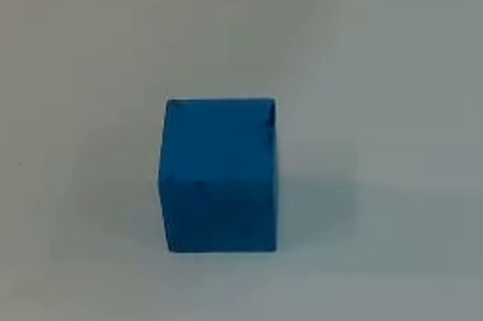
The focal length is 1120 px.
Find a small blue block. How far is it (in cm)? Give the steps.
Position in the image: (218, 165)
Opposite edges: (217, 100), (217, 251)
Size in the image = 251 - 100 = 151 px
Real size ≈ 6.8 cm
Distance = focal length × real size / size in the image = 1120 × 6.8 / 151 = 50.4 cm
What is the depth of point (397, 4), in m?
0.623
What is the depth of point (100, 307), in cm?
48.9
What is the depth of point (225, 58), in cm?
59.6
